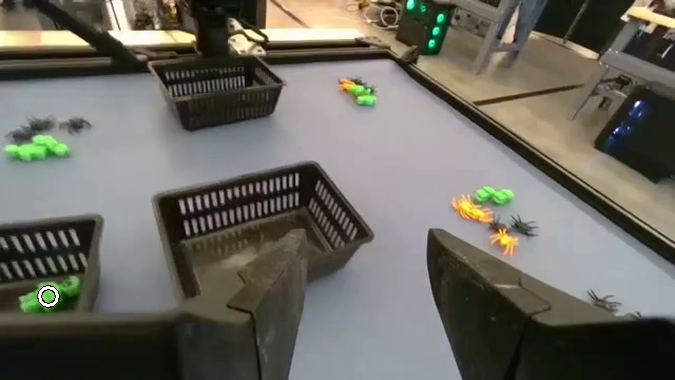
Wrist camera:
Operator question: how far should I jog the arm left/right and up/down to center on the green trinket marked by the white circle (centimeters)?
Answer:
Left: 22.0 cm, down: 10.3 cm.
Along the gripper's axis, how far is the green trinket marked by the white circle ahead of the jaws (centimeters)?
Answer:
10.9 cm.
